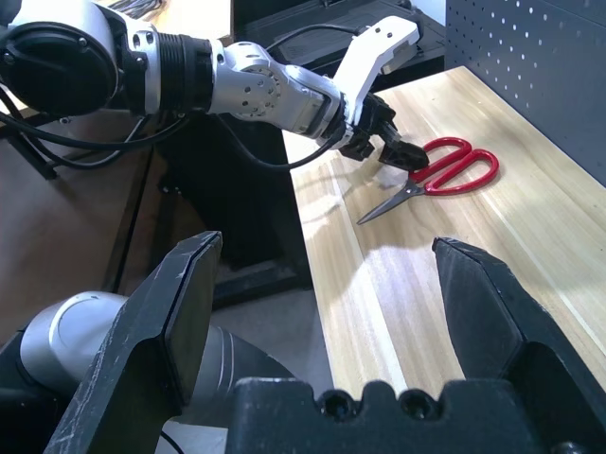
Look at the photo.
Query: Compare the spot at pixel (320, 67) with the spot at pixel (70, 306): which one is closer to the camera?
Result: The spot at pixel (70, 306).
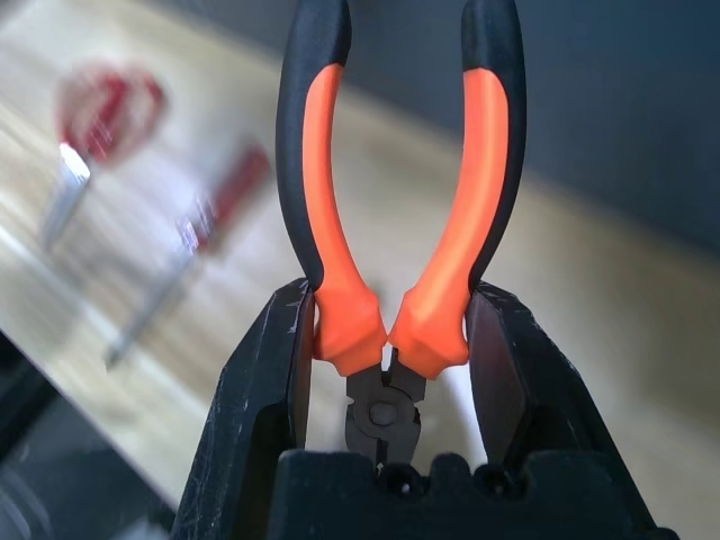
Query: Compare the spot at pixel (507, 397) with the spot at pixel (673, 415): which one is closer to the camera?
Result: The spot at pixel (507, 397).
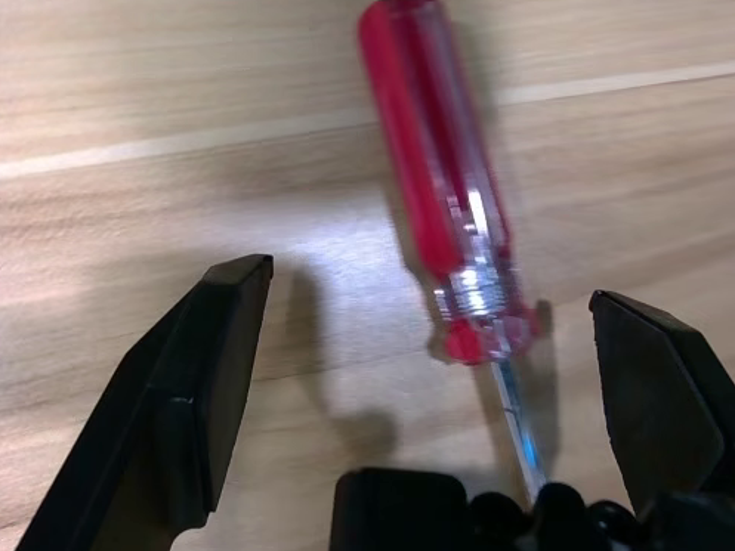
Query: Compare the spot at pixel (516, 534) with the spot at pixel (33, 65): which one is closer to the camera?
Result: The spot at pixel (516, 534).
